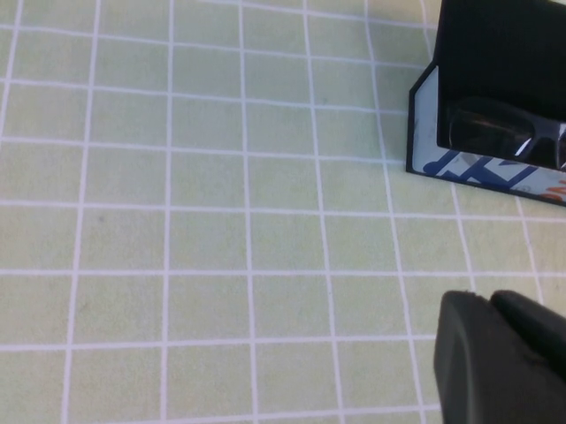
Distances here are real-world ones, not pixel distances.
What distance is there between the point at (181, 22) and the point at (409, 77)? Roughly is fine.
Estimated: 17 cm.
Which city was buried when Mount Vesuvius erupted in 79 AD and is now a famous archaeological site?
Pompeii was buried by the eruption, along with nearby towns such as Herculaneum.
What depth does the camera see the point at (181, 22) at? Roughly is fine.
The point at (181, 22) sits about 37 cm away.
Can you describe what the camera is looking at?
The camera is looking at a pale beige surface marked with a grid of light lines, like tiles. A boxy item with a black top and pale bluish sides sits in the upper right, partly cut off by the edge of the photo. A dark, blurry part that is probably the gripper shows at the lower right.
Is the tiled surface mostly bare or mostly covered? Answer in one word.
Bare
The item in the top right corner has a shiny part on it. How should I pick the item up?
Gently, by its sides, avoiding the shiny part.
